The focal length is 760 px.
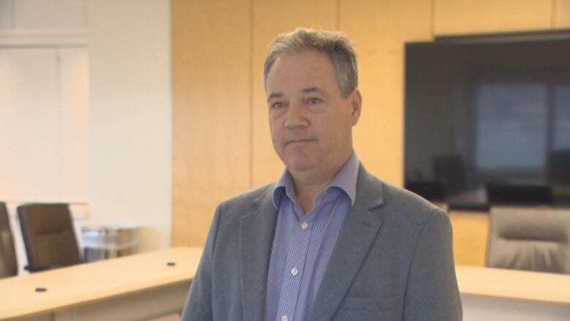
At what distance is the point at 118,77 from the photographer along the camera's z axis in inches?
276

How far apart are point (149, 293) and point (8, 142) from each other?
14.5 feet

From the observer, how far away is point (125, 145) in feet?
23.1

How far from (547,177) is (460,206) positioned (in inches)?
26.5

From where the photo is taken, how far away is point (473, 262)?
18.9 ft

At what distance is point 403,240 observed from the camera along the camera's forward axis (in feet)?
4.84

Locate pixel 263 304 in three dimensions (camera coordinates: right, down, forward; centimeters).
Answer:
(-4, 29, 152)

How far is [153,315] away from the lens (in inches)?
165

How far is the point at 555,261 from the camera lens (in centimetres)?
437

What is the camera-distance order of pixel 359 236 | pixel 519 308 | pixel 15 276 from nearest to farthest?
pixel 359 236
pixel 519 308
pixel 15 276

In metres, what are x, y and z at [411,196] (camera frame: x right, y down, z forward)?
(0.26, 0.07, 1.54)

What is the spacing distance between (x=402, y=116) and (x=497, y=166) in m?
0.83

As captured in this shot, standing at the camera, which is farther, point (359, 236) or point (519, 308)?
point (519, 308)

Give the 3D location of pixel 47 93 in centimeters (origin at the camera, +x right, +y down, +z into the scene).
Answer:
(-242, -68, 770)

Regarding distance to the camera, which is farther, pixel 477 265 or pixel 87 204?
pixel 87 204

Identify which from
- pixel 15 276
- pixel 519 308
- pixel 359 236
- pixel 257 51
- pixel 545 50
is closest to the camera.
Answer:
pixel 359 236

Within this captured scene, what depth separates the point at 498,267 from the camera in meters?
4.51

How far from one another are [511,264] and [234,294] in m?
3.27

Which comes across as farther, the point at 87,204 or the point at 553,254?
the point at 87,204

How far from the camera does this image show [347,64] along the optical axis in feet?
5.15

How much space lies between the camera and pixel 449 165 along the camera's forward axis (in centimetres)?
577

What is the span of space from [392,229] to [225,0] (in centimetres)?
540

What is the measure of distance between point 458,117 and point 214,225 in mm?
4350
